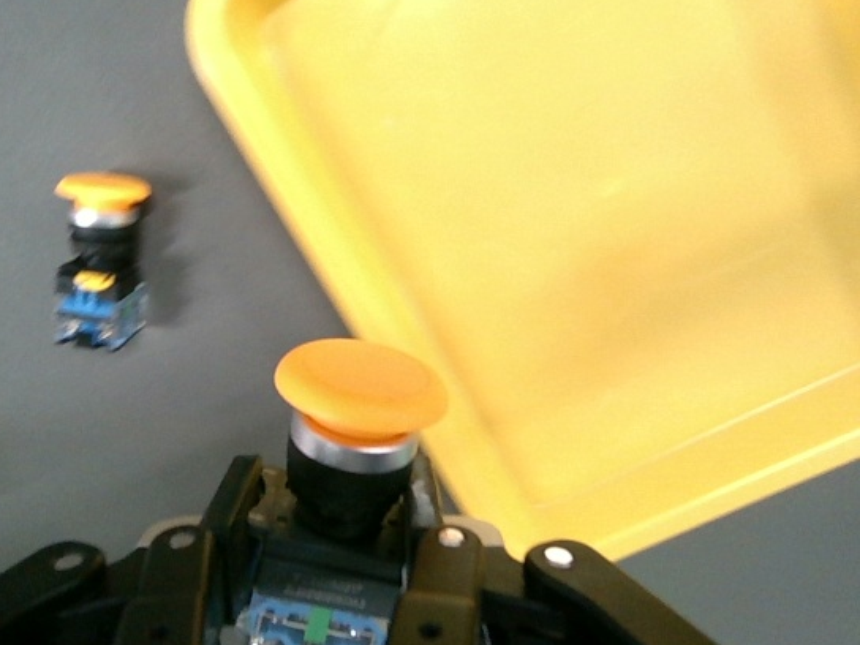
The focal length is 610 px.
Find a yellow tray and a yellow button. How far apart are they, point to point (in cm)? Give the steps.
Yellow tray: pixel (549, 135), depth ≈ 27.9 cm
Yellow button: pixel (362, 391), depth ≈ 13.5 cm
Offset across the image ≈ 12.6 cm
Depth offset = 27.9 - 13.5 = 14.4 cm
Distance = √(offset across the image² + depth offset²) = √(12.6² + 14.4²) = 19.1 cm
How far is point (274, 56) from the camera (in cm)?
27.3
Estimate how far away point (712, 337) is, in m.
0.302
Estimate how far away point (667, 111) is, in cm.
27.4
